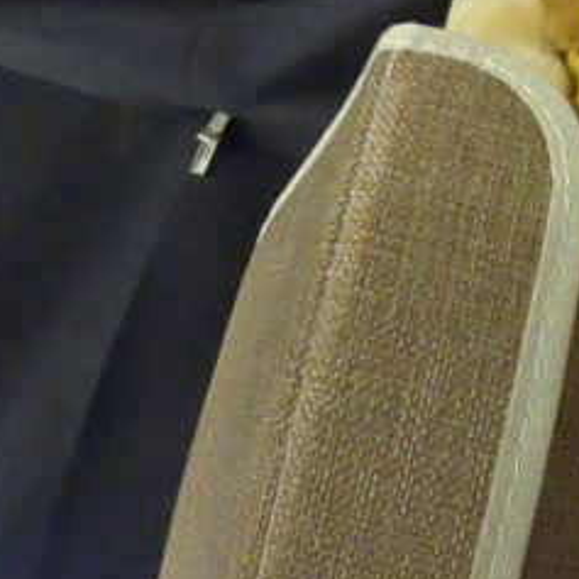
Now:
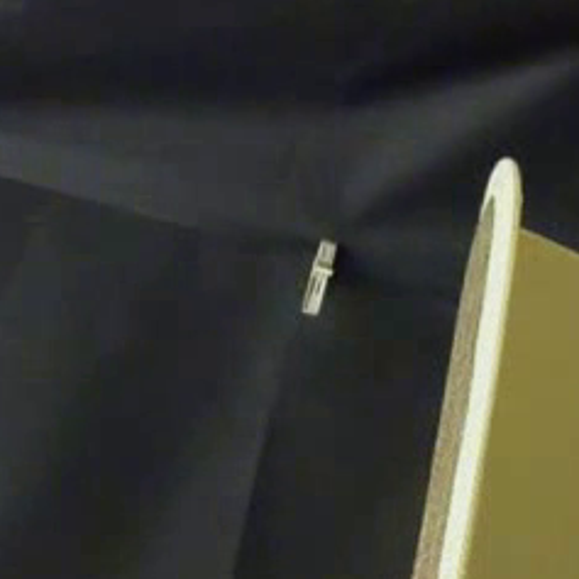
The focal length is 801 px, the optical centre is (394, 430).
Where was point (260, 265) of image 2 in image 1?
[160, 131]
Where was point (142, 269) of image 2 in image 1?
[60, 135]
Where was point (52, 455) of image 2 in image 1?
out of view
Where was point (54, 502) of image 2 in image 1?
out of view
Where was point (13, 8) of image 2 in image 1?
out of view
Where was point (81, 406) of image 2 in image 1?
out of view
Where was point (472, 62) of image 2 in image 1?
out of view
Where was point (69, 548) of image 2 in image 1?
out of view
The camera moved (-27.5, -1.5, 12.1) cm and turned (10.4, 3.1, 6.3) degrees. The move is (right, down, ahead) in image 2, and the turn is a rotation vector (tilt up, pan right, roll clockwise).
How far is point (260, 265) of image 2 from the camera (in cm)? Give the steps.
Same point in image 1: (160, 131)
Lens distortion: too large to triangulate
Depth by eye ≈ 100.4 cm
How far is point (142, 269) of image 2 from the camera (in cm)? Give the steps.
Same point in image 1: (60, 135)
Lens distortion: too large to triangulate
Depth by eye ≈ 95.2 cm
